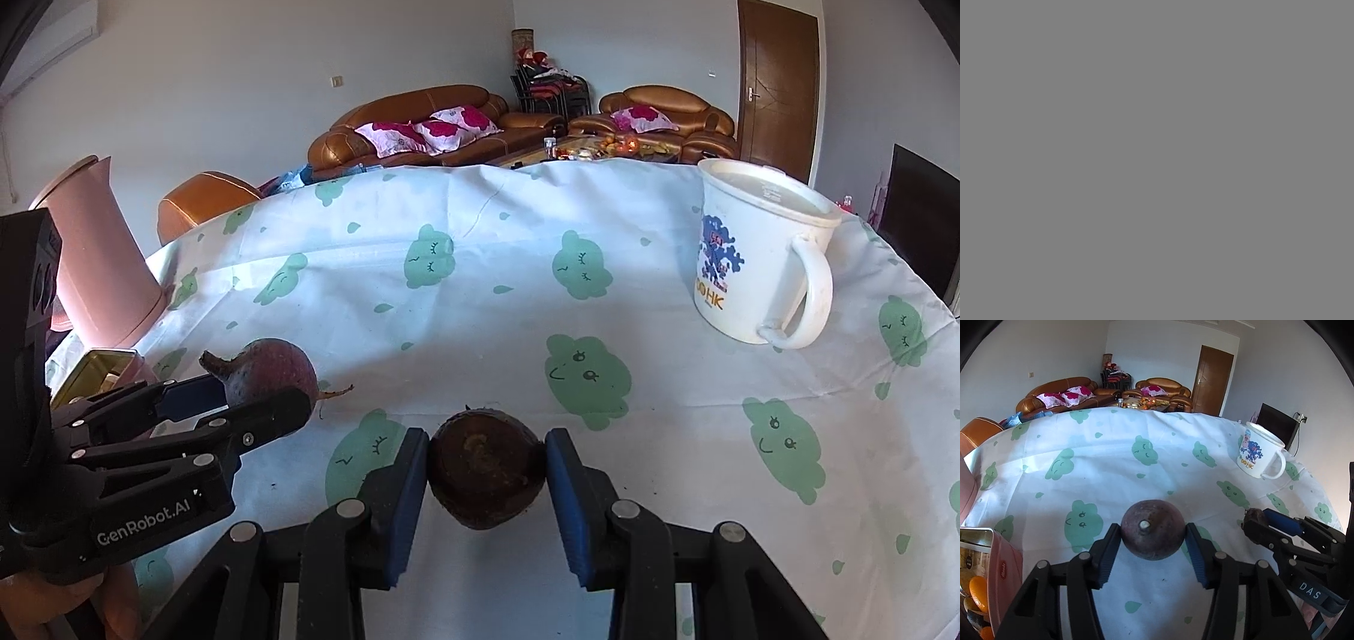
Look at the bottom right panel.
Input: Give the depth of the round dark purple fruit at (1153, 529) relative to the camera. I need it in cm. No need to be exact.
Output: Around 10 cm.
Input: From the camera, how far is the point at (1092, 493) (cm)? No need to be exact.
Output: Around 18 cm.
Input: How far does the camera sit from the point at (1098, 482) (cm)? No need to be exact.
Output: Around 20 cm.
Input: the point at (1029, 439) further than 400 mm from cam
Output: Nope.
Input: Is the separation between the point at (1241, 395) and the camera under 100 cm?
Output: Nope.
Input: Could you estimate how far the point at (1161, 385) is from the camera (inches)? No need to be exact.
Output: Around 117 in.
